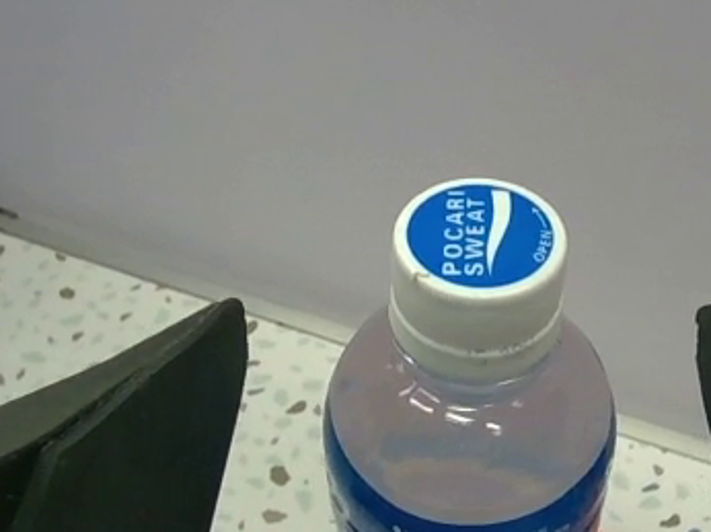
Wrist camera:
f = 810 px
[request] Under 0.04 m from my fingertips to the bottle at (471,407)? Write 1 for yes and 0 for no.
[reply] 1
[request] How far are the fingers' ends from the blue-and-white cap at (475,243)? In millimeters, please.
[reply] It measures 22 mm.
